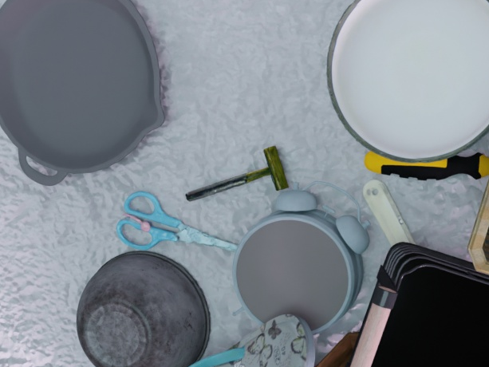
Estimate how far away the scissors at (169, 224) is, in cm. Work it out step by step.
Edge pixels: (133, 192), (231, 251)
True size across the line of sight ≈ 11.6 cm
Size in pixels = √((231 − 133)² + (251 − 192)²) = 114 px
Focal length ≈ 730 px
Depth = focal length × true size / size in pixels = 730 × 11.6 / 114 = 74.3 cm
